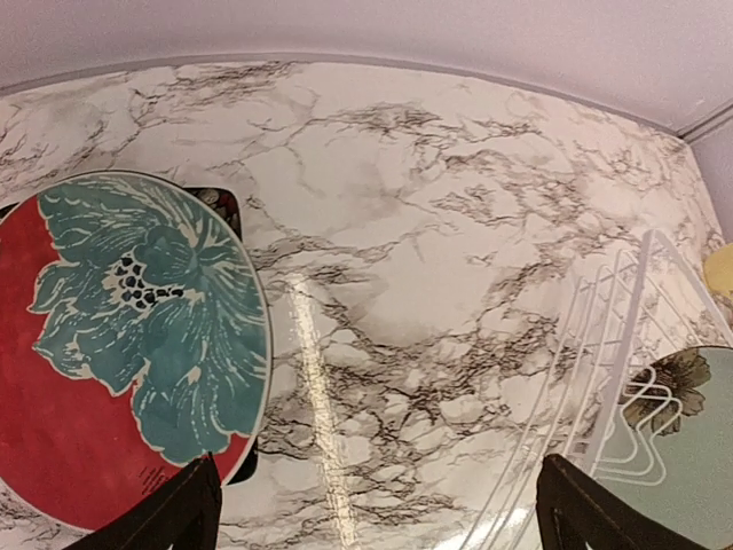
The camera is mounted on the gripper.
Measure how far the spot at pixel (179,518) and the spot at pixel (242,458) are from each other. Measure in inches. 5.0
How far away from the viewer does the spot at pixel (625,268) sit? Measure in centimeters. 39.9
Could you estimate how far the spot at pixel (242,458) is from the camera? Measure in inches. 7.3
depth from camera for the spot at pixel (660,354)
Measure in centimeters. 39.0
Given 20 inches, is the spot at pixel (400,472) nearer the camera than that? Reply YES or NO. YES
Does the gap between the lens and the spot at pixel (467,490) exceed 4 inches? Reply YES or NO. YES
